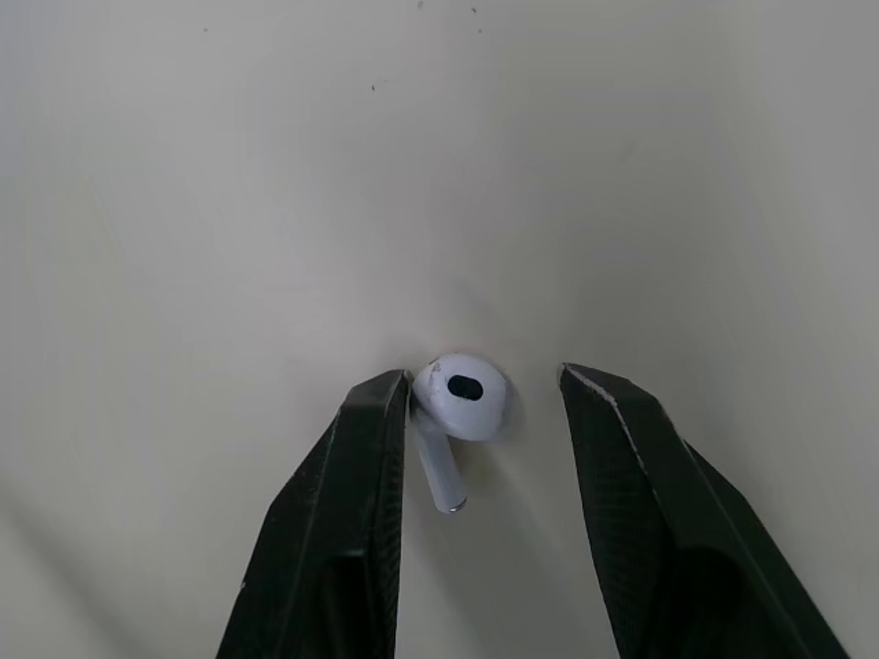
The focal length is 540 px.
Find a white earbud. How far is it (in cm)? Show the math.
Pixel: (459, 401)
Edges: (450, 511), (463, 354)
Apparent size = sqrt((463 - 450)^2 + (511 - 354)^2) = 158 px
Actual size: about 3.2 cm
Distance from the camera = focal length * actual size / apparent size = 540 * 3.2 / 158 = 10.9 cm
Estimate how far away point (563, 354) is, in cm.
10.9
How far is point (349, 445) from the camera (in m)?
0.072
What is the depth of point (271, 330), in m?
0.111
